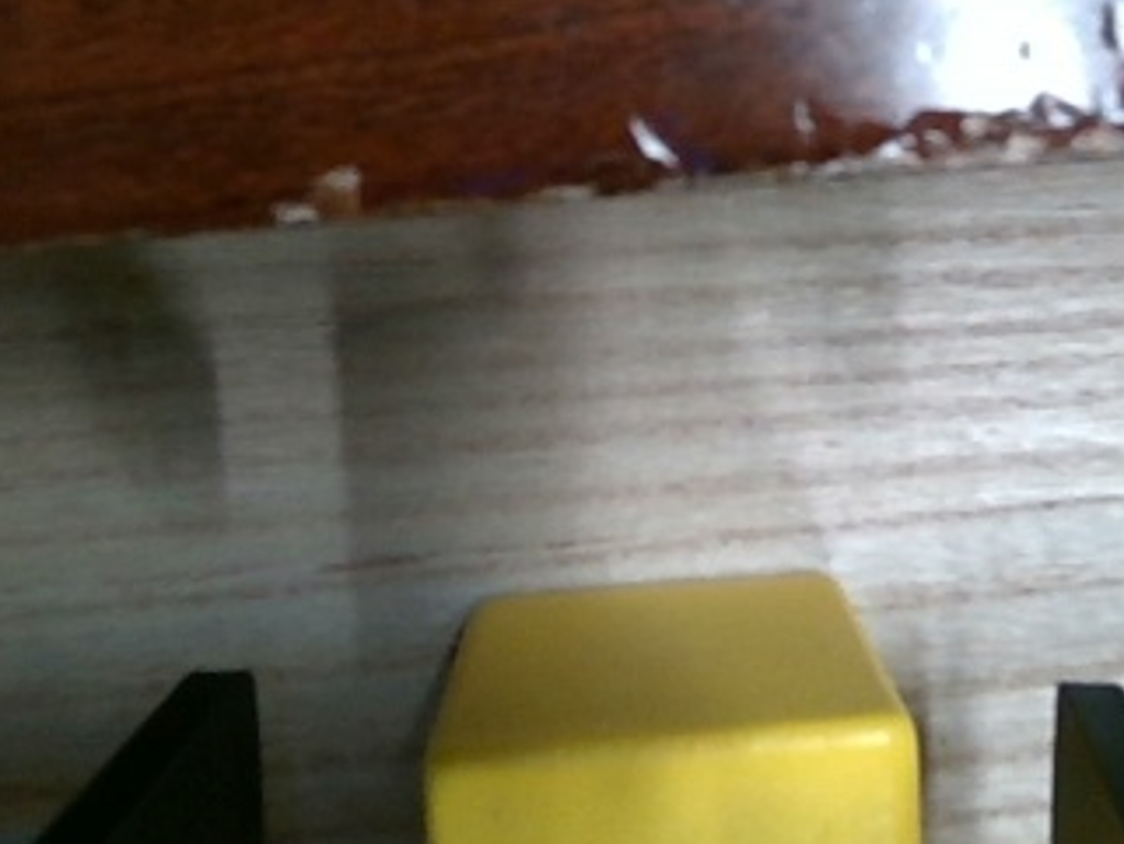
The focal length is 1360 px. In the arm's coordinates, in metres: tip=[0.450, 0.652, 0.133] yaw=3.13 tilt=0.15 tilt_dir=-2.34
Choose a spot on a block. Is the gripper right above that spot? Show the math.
Block: pixel (667, 814)
Where the gripper would land: (669, 715)
Gap right in the picture ≈ -0.002 m
Gap up in the picture ≈ 0.002 m
Picture right, in the arm's axes = (cos(yaw), sin(yaw)) = (cos(3.13), sin(3.13)) = (-1.000, 0.012)
Picture up, in the arm's axes = (-sin(yaw), cos(yaw)) = (-0.012, -1.000)
Move = gap right · picture right + gap up · picture up = -0.002 · (-1.000, 0.012) + 0.002 · (-0.012, -1.000) = (0.002, -0.002) m
Target = tip + move = (0.450, 0.652) + (0.002, -0.002) = (0.452, 0.650) m
Distance to move = √(0.002² + (-0.002)²) = 0.003 m
Lined up (within 0.02 m)? 0.003 < 0.02, so yes
